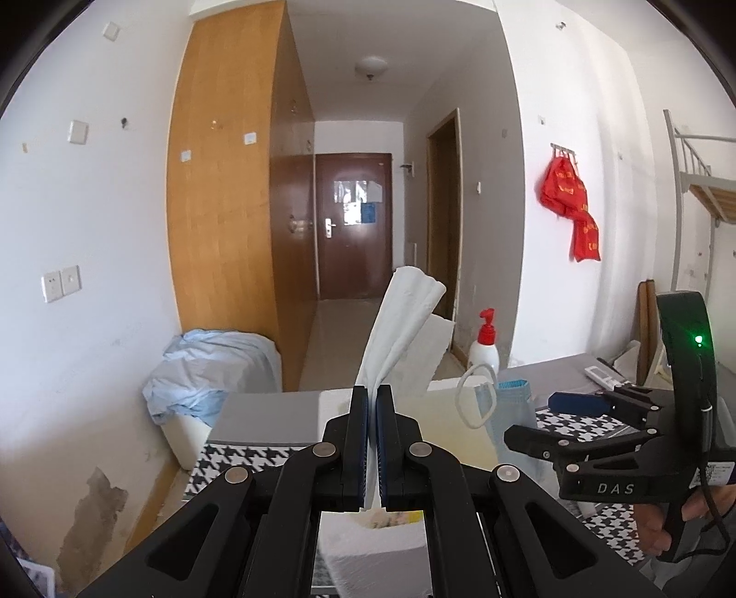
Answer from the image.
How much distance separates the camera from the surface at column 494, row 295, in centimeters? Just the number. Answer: 163
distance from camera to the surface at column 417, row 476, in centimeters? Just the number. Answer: 7
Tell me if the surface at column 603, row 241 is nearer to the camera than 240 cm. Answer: Yes
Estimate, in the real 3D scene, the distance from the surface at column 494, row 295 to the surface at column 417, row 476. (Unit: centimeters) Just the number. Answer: 174
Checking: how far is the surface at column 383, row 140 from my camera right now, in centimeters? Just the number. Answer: 328
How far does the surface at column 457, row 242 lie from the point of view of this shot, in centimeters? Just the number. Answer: 211
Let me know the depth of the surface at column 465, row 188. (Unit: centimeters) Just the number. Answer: 184
